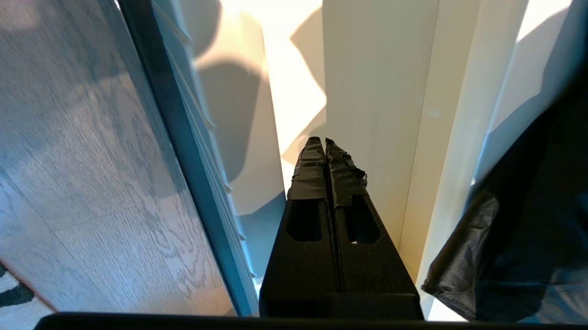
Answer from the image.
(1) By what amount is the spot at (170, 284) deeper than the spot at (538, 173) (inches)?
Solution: 20.2
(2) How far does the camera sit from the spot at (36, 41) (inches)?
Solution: 14.1
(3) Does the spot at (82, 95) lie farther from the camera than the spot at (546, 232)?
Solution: yep
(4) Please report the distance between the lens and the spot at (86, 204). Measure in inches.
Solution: 19.0
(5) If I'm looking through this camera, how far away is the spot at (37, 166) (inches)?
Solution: 16.8
